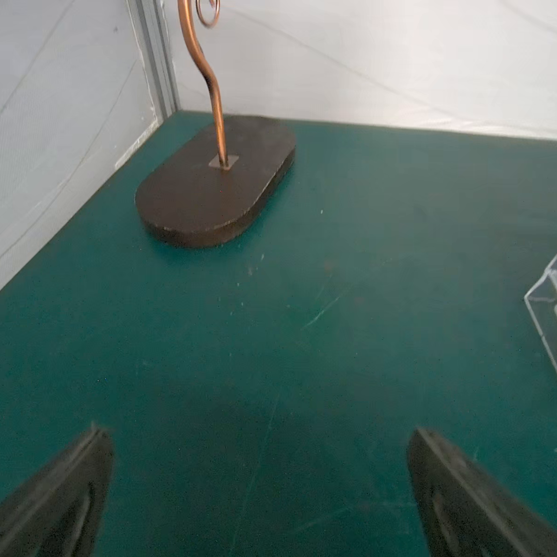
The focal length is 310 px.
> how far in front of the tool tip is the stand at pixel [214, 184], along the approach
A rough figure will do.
23 cm
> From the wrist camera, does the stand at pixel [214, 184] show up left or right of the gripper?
Left
